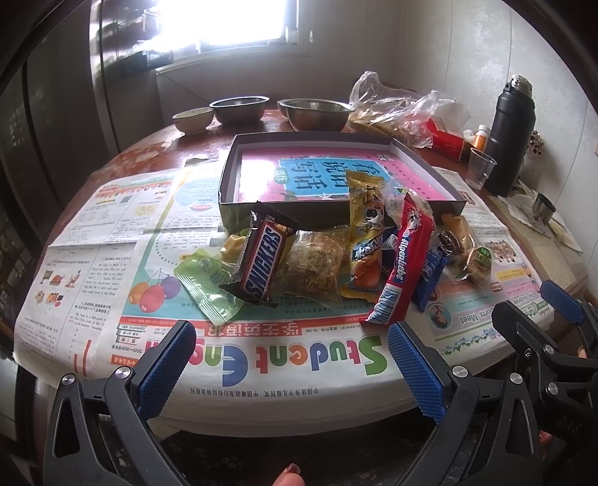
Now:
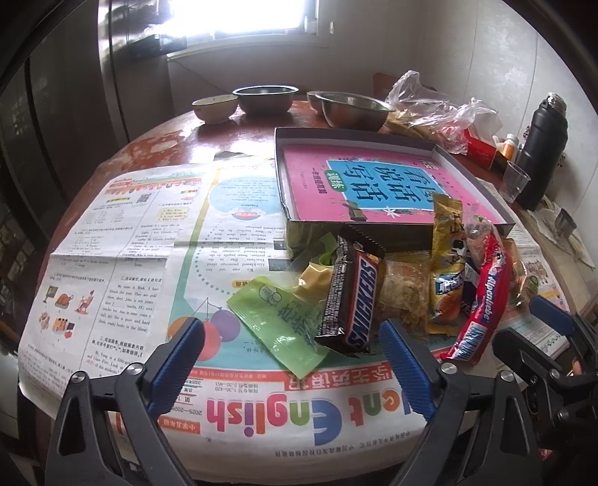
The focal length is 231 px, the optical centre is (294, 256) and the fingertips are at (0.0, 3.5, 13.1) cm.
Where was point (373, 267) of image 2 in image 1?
[278, 234]
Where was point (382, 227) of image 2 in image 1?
[298, 204]
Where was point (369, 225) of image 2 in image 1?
[285, 203]
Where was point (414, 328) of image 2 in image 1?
[323, 288]
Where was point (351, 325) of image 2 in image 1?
[247, 275]
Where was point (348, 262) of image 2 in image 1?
[254, 229]
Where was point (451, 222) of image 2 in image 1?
[363, 193]
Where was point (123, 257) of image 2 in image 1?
[104, 244]
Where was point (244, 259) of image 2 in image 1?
[192, 239]
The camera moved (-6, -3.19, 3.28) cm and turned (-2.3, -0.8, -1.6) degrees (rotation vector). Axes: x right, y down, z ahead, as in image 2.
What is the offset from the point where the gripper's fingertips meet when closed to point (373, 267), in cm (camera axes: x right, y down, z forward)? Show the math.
Match in image 1: (278, 234)
Lens distortion: small
Without the rotation = (278, 234) rotated by (2.3, 0.8, 1.6) degrees = (282, 224)
Parallax in x = 282 - 373 = -91 px
Pixels from centre = 282 - 294 = -12 px
Depth = (focal length * move right - pixels from centre * move ahead) / parallax = (231 * (-6) - (-12) * 3.28) / (-91) = (-1386 - (-39.36)) / (-91) = -1346.64 / (-91) = 14.8 cm
Right of the camera ~ 5.3 cm
Down from the camera ~ 0.8 cm
Offset = (right, down, depth) - fingertips = (5.3, 0.8, 14.8) - (0.0, 3.5, 13.1) = (5.3, -2.7, 1.7) cm
Between the fingers? no
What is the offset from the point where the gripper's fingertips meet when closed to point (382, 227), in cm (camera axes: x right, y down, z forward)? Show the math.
Match in image 1: (298, 204)
Lens distortion: small
Without the rotation = (298, 204) rotated by (2.3, 0.8, 1.6) degrees = (303, 194)
Parallax in x = 303 - 382 = -79 px
Pixels from centre = 303 - 294 = 9 px
Depth = (focal length * move right - pixels from centre * move ahead) / parallax = (231 * (-6) - 9 * 3.28) / (-79) = (-1386 - 29.52) / (-79) = -1415.52 / (-79) = 17.9 cm
Right of the camera ~ 7.2 cm
Down from the camera ~ -2.4 cm
Offset = (right, down, depth) - fingertips = (7.2, -2.4, 17.9) - (0.0, 3.5, 13.1) = (7.2, -5.9, 4.8) cm
Between the fingers? no
